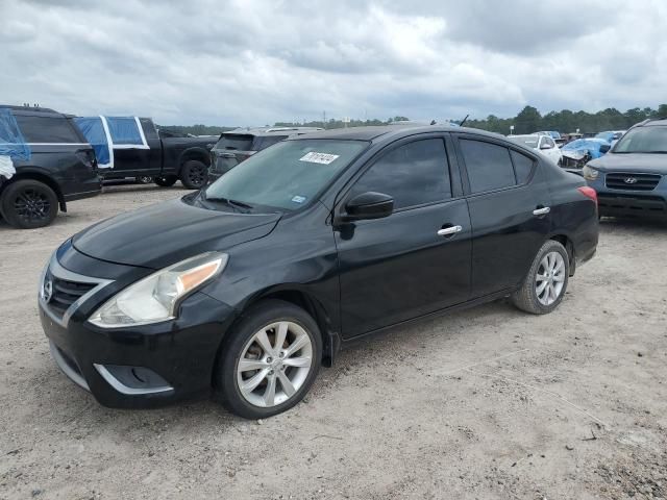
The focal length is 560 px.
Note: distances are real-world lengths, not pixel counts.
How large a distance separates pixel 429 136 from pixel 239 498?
2.78 metres

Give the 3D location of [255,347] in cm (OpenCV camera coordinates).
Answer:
(-44, 55, 317)

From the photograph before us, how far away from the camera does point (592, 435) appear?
3098 millimetres

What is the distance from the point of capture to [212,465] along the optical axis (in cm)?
286

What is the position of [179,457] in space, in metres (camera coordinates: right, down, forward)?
(-0.80, 1.08, 2.91)

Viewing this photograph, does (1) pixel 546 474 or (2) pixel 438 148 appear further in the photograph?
(2) pixel 438 148

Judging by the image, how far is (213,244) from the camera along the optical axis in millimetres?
3117

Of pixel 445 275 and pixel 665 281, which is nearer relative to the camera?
pixel 445 275

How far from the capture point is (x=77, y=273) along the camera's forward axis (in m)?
3.08

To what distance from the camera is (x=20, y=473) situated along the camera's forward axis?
278 cm

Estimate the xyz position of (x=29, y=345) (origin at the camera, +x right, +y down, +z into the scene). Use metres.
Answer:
(-2.32, 0.73, 4.30)

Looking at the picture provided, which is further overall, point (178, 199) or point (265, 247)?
point (178, 199)

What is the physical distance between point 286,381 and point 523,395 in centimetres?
151

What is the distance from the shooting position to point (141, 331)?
280 centimetres

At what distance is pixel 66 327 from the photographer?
2943 mm

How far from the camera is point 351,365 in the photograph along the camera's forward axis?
4.00m

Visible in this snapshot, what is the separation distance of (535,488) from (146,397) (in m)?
1.97

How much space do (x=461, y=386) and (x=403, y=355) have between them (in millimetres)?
589

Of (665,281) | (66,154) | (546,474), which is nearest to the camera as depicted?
(546,474)

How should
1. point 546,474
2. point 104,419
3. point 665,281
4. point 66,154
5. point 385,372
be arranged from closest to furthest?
point 546,474, point 104,419, point 385,372, point 665,281, point 66,154

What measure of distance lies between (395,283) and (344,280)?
44 cm

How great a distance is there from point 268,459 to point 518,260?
8.83 feet

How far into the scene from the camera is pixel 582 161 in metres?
19.7
